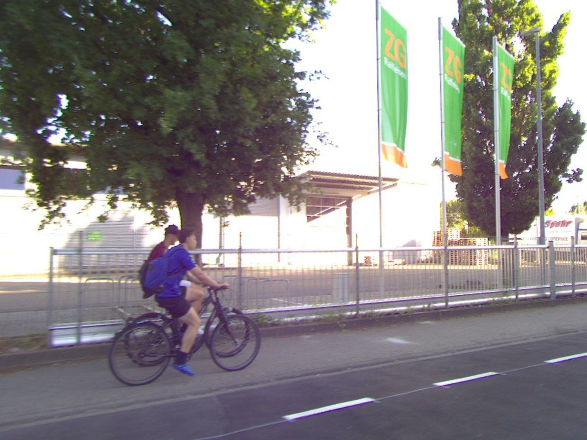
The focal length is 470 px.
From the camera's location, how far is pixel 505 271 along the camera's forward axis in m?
11.9

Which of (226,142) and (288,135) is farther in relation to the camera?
(226,142)

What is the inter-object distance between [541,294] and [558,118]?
6908mm

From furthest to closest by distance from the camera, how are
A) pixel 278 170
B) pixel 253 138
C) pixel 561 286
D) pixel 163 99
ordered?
pixel 561 286, pixel 253 138, pixel 278 170, pixel 163 99

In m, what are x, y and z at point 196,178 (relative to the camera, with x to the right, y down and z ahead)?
(-1.60, -0.66, 7.74)

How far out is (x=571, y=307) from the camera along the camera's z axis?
10967mm

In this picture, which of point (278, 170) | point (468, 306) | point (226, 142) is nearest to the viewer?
point (278, 170)

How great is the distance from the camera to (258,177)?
8518mm

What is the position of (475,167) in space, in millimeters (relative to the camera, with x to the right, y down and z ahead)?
(6564, -1821, 16528)

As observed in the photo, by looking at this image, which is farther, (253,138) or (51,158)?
(51,158)

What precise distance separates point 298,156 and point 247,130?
2.23 metres

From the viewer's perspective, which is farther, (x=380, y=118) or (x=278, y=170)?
(x=380, y=118)

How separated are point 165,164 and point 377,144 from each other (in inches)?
188

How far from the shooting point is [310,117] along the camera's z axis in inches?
307

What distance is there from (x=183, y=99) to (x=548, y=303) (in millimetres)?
10183

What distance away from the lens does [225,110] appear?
7.41m

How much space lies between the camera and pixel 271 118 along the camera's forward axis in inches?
319

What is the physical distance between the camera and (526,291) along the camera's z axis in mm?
12079

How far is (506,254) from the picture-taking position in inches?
466

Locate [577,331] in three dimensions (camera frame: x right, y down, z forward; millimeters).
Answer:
(5135, 1948, 8201)

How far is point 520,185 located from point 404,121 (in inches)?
285

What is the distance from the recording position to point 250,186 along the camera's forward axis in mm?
9219

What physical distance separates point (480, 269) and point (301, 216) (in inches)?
846
